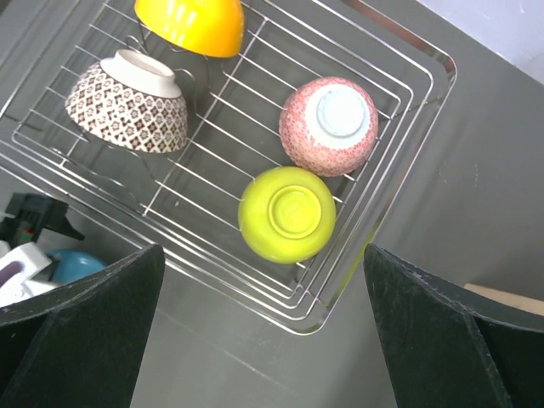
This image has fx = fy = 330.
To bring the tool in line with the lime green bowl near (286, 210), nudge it right.
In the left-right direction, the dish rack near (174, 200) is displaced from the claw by 4.5 inches left.
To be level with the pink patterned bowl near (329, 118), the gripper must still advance 8.2 inches.
